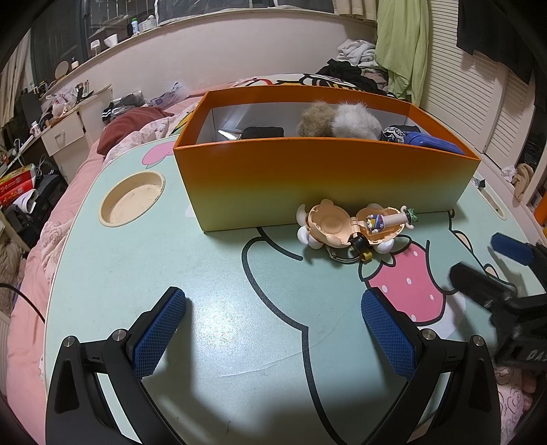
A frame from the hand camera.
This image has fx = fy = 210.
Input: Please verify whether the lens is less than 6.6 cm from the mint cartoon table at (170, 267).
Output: no
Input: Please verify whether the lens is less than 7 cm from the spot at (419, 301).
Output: no
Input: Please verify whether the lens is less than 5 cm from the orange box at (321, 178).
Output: no
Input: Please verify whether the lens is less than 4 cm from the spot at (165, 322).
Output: no
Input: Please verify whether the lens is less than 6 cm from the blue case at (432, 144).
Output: no
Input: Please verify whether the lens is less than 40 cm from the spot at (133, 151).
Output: yes
